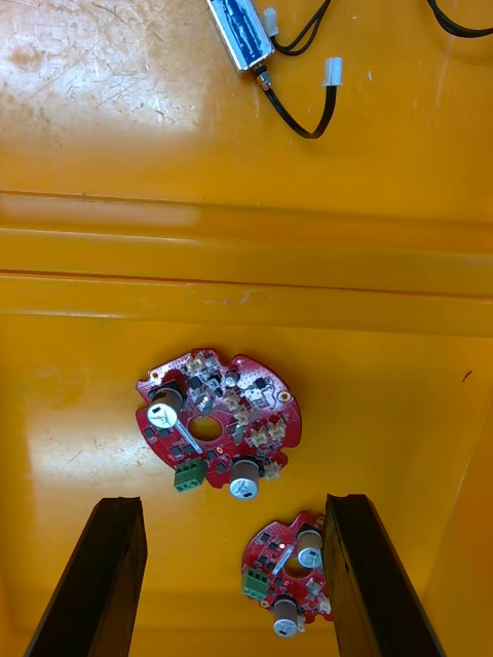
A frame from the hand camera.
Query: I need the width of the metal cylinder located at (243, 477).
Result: 1.5 cm or so.
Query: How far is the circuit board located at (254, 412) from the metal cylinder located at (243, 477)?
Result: Roughly 3.7 cm.
